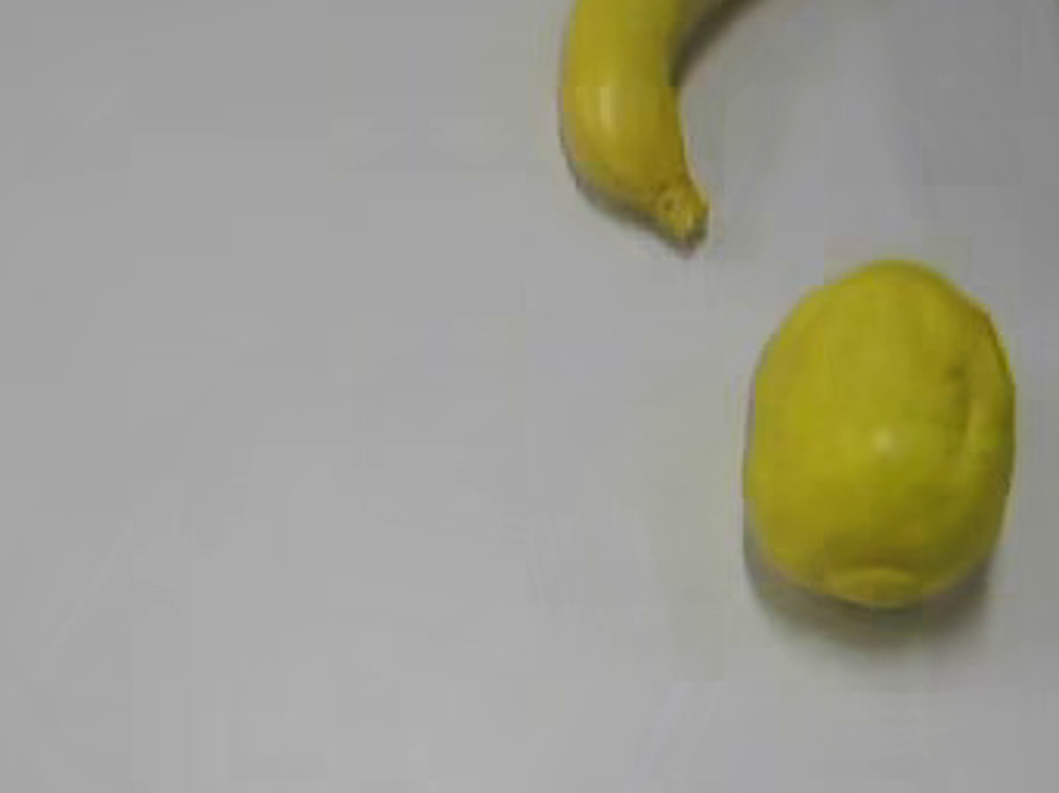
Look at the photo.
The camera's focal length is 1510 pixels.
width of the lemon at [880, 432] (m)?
Around 0.060 metres, I'd say.
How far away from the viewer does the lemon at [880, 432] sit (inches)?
Roughly 13.7 inches.
